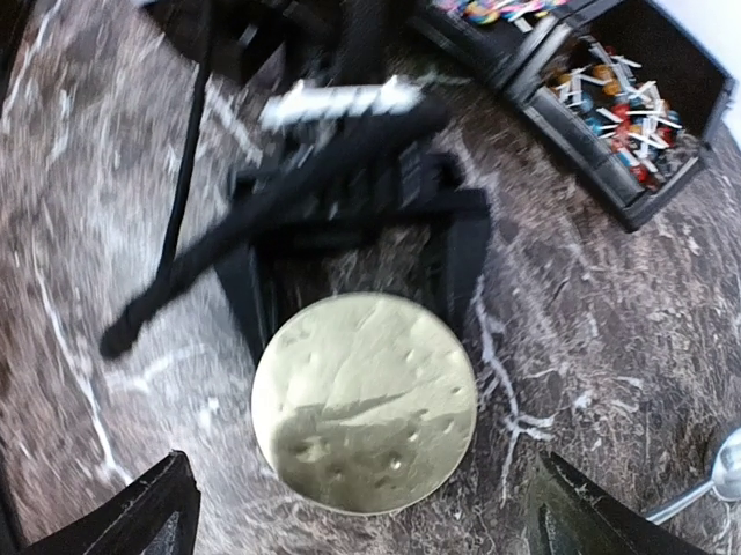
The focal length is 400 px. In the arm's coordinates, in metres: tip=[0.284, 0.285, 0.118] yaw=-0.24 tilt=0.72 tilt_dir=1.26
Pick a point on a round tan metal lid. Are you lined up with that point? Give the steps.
Round tan metal lid: pixel (364, 390)
Spot straight below the gripper: (353, 452)
Offset right in the picture ≈ 0.004 m
Offset up in the picture ≈ 0.024 m
Picture right, in the arm's axes = (cos(yaw), sin(yaw)) = (cos(-0.24), sin(-0.24)) = (0.971, -0.238)
Picture up, in the arm's axes = (-sin(yaw), cos(yaw)) = (0.238, 0.971)
Move = offset right · picture right + offset up · picture up = 0.004 · (0.971, -0.238) + 0.024 · (0.238, 0.971) = (0.010, 0.022) m
Goal = tip + move = (0.284, 0.285) + (0.010, 0.022) = (0.294, 0.307) m
Length of the move = √(0.010² + 0.022²) = 0.024 m
Lined up (within 0.02 m)? 0.024 ≥ 0.02, so no
